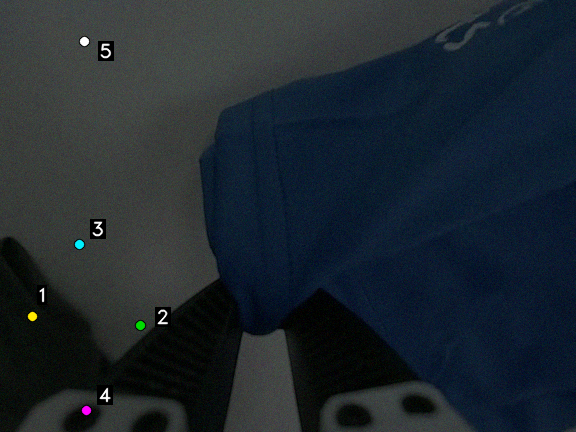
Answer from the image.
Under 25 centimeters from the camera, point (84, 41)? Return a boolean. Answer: True
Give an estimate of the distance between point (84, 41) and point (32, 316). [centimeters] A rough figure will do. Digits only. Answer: 11
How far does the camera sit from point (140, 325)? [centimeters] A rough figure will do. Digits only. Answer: 19
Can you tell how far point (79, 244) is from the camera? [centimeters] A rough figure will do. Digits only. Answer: 18
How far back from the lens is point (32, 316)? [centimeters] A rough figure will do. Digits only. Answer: 17
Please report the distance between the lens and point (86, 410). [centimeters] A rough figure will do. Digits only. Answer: 7
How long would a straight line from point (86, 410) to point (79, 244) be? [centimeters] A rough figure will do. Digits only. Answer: 13
